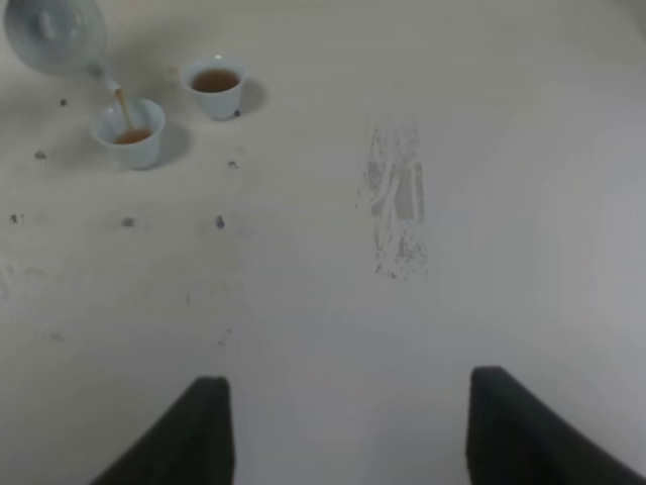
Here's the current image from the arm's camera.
> Please report the distance between the lens and the teapot at [57, 29]. Use a full sentence.
The teapot at [57, 29] has a depth from the camera of 45.3 cm.
> I wonder if pixel [91, 298] is further away from the camera than pixel [414, 108].
nope
> What's the distance to pixel [289, 154] from the camera position? Use a full sentence.
From the viewpoint of this photo, pixel [289, 154] is 52.4 cm away.
> What's the distance from my viewpoint to pixel [47, 31]? Use a full sentence.
As far as I can tell, pixel [47, 31] is 45.1 cm from the camera.
